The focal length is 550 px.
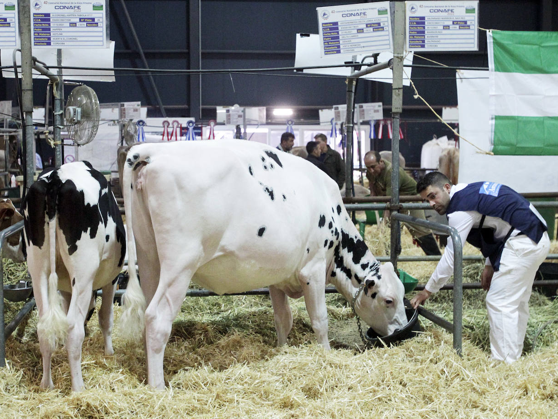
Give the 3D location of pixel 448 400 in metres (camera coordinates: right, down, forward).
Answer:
(0.95, 1.07, 3.11)

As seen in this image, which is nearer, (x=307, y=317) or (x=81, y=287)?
(x=81, y=287)

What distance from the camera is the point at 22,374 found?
3475 millimetres

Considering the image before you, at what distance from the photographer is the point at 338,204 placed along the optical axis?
425cm

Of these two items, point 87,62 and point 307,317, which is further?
point 87,62

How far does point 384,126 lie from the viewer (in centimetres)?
1803

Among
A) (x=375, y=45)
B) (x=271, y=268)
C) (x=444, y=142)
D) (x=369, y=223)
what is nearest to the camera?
(x=271, y=268)

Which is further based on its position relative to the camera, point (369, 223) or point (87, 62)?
point (369, 223)

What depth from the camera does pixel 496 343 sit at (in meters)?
3.89

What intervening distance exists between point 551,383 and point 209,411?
2.08 meters

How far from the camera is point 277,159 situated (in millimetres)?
3885

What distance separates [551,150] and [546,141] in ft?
0.32

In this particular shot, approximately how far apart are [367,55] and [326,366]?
3.40 meters

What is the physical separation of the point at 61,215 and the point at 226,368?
145 centimetres

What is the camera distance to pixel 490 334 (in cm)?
393

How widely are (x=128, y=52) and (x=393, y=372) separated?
17.7m

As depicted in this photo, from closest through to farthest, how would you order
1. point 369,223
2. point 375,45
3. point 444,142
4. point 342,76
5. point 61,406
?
point 61,406 → point 375,45 → point 342,76 → point 369,223 → point 444,142

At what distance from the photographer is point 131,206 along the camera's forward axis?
11.1ft

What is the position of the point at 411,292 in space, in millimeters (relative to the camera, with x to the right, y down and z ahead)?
(1307, 820, 5452)

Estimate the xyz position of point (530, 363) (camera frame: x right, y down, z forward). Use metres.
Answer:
(1.65, 1.01, 3.64)

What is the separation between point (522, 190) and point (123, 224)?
3864mm

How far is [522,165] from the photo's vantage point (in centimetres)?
539

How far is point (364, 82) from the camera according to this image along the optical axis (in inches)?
760
